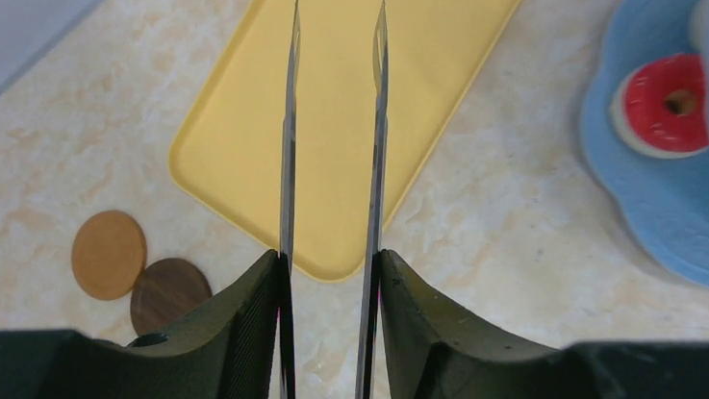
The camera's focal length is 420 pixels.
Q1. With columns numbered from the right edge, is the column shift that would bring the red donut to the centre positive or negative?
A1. positive

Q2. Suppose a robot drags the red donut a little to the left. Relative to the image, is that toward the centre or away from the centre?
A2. toward the centre

